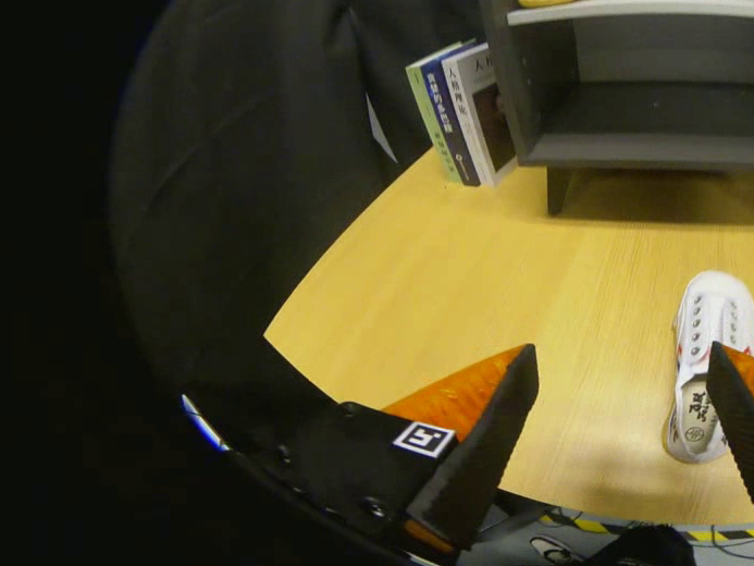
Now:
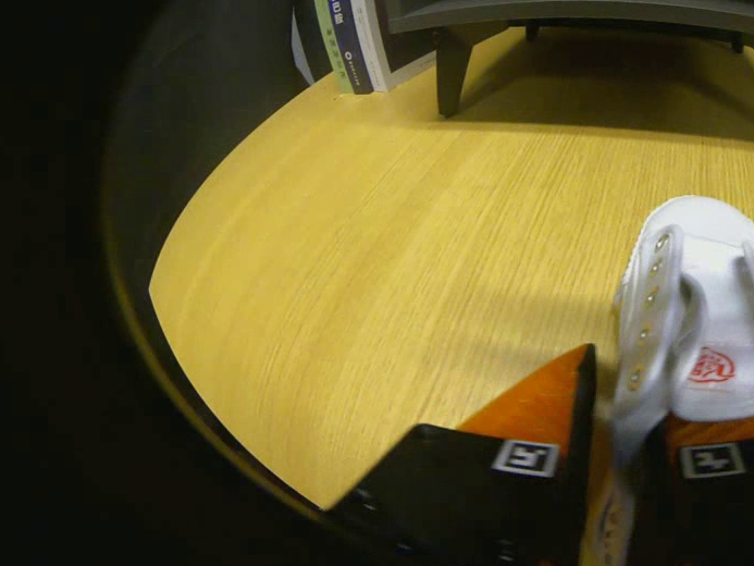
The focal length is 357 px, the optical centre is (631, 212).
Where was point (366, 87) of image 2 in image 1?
[474, 181]
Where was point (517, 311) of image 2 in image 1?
[627, 331]
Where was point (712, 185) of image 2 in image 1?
[725, 259]
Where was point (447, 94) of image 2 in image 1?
[555, 202]
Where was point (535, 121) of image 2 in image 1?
[617, 220]
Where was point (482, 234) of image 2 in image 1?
[601, 293]
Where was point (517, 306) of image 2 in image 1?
[627, 329]
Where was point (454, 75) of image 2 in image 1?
[560, 191]
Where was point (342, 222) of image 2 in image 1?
[500, 287]
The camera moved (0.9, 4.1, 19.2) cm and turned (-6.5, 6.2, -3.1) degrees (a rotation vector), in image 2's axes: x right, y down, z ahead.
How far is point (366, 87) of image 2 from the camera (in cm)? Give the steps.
Same point in image 1: (474, 181)
Lens distortion: too large to triangulate
Depth ~ 33.6 cm
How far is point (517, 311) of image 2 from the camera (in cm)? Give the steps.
Same point in image 1: (627, 331)
Lens distortion: too large to triangulate
Depth ~ 16.6 cm
